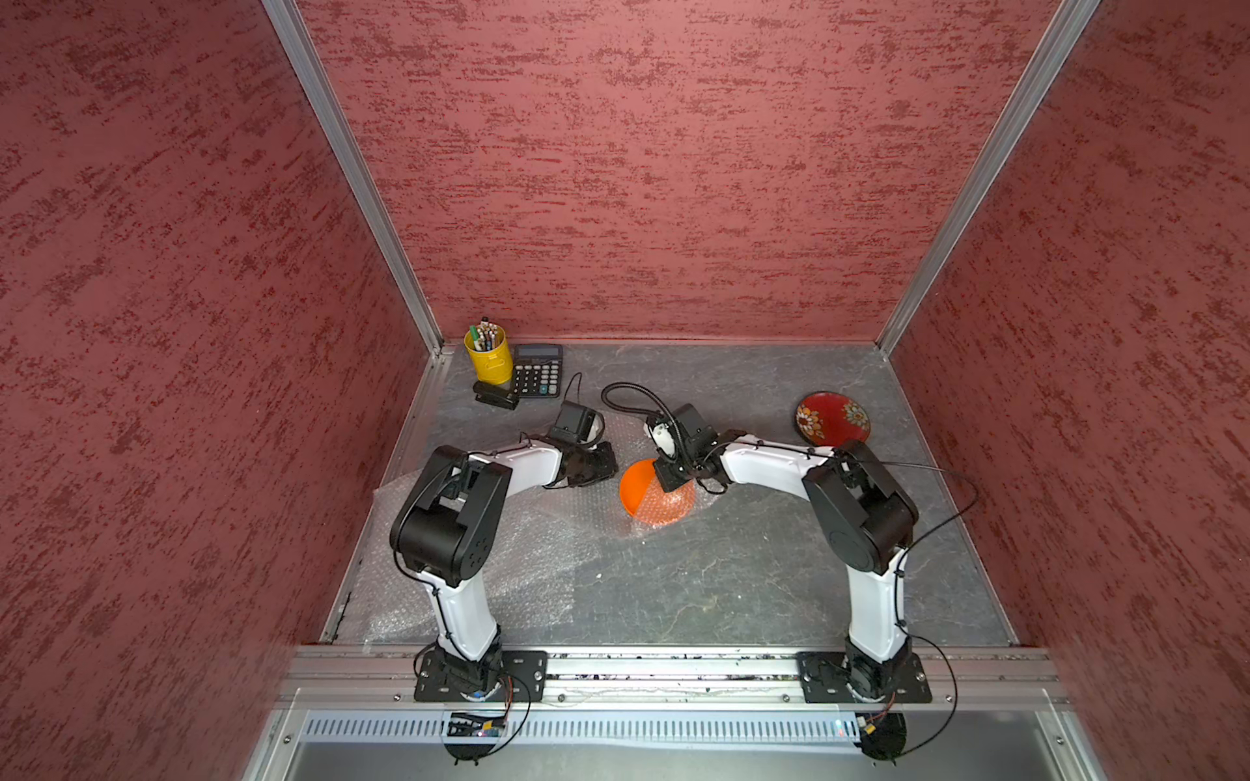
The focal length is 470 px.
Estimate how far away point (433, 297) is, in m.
1.166
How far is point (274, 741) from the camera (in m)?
0.706
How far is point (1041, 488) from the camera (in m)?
0.788
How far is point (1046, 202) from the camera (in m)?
0.785
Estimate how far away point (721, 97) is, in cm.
80.6
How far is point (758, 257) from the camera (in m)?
1.061
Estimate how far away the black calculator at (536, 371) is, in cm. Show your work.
Real size ≈ 12.6 cm
Edge pixels: (510, 371), (562, 371)
Size in pixels = 562 - 510 = 52 px
Distance from the camera = focal length · real size / size in pixels = 470 · 12.6 / 52 = 113.9 cm
